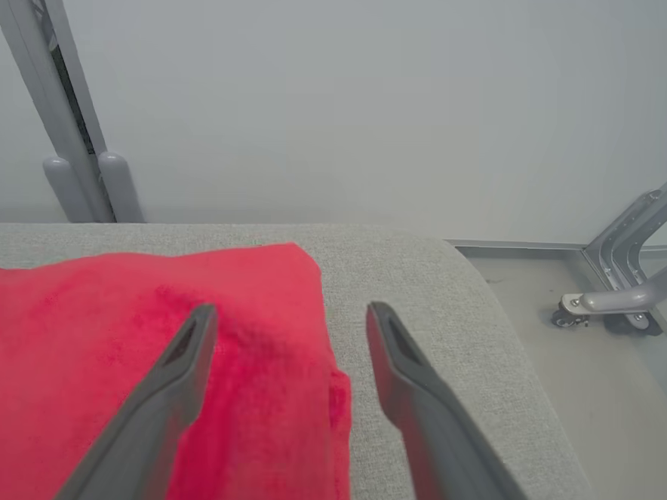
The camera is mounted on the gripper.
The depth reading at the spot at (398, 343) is 8.8 cm.
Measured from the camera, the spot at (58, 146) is 46.9 cm away.
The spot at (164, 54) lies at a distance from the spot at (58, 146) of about 21.3 cm.
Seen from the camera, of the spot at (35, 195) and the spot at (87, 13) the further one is the spot at (35, 195).
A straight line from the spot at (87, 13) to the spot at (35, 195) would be 31.3 cm long.
